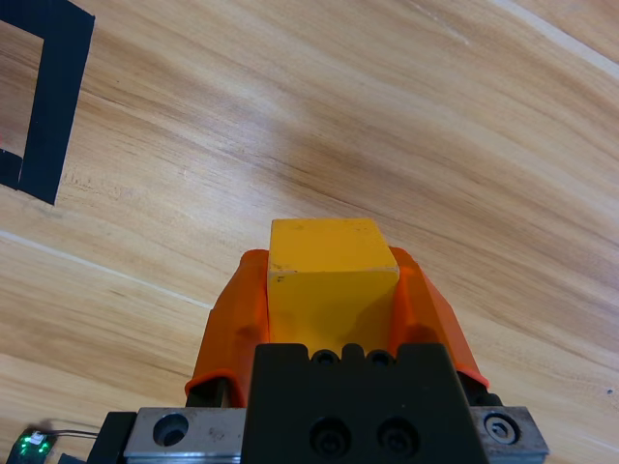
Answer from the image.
Which is the more distant of the tape square near (44, 107) and the yellow cube near (329, 278)?
the tape square
Is the spot at pixel (452, 441) nearer the camera than the spot at pixel (21, 117) is? Reply YES or NO.
YES
Less than 20 inches from the camera: is that where the spot at pixel (51, 42) is? Reply YES or NO.
YES
How far away from the viewer does the spot at pixel (115, 259) sit?
approx. 8.9 inches
Am I right that the spot at pixel (280, 409) is closer to the camera than the spot at pixel (573, 186), or not? Reply YES or NO.
YES
The spot at pixel (341, 448) — depth?
approx. 2.6 inches
